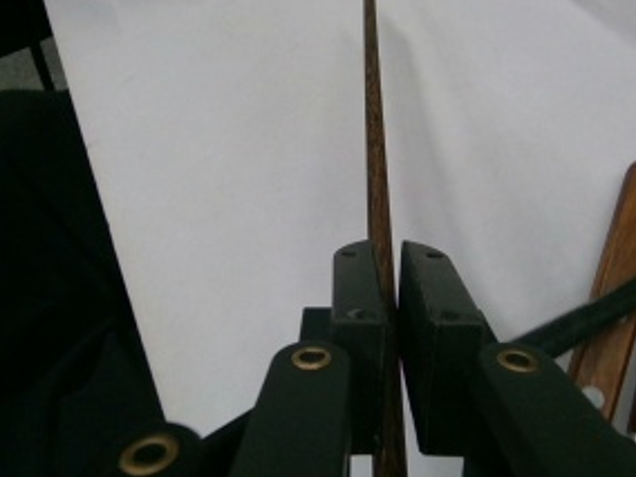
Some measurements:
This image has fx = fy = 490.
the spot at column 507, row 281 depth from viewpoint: 6.3 inches
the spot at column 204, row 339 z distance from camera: 6.6 inches
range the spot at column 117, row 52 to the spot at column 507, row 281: 9.2 inches
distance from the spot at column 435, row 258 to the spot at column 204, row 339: 4.0 inches
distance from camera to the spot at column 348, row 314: 3.0 inches
